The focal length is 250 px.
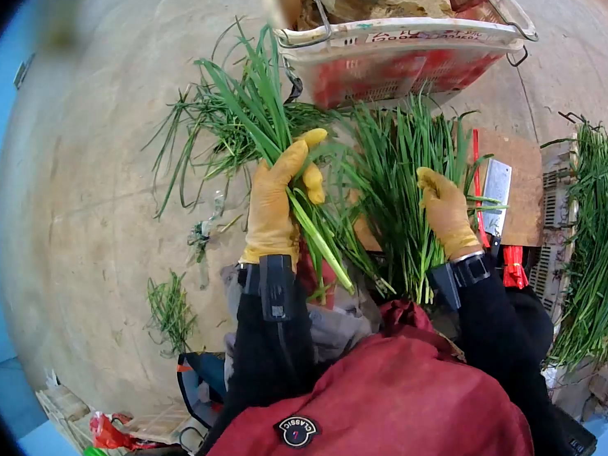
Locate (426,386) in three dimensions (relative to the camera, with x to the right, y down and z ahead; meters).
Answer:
(0.114, 0.157, 0.189)

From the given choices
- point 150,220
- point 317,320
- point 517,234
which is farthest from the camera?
point 150,220

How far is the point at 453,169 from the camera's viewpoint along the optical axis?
438 mm

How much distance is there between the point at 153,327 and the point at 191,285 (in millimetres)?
305

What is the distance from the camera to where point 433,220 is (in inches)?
13.63

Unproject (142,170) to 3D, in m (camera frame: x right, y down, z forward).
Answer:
(-0.654, -0.225, 0.844)

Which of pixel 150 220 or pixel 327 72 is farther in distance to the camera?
pixel 150 220

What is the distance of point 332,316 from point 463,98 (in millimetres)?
883

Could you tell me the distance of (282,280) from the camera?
243mm

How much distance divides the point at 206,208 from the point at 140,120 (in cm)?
52.0

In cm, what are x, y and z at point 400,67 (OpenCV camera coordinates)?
(23.8, -42.3, 52.5)

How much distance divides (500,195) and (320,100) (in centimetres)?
55.7

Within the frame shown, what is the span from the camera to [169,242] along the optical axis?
83.1 cm

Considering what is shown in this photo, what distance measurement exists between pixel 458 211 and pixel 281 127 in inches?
10.94

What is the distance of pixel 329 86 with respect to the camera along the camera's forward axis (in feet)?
1.940

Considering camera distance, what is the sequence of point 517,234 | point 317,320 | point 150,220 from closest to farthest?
1. point 317,320
2. point 517,234
3. point 150,220

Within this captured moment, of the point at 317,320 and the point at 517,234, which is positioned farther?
the point at 517,234

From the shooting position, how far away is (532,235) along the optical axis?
415 mm

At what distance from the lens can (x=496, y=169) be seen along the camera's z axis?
437 mm

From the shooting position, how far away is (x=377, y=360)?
0.236 metres

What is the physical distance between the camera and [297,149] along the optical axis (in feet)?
0.845

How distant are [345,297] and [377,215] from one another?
17.8 cm

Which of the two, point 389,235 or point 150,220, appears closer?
point 389,235
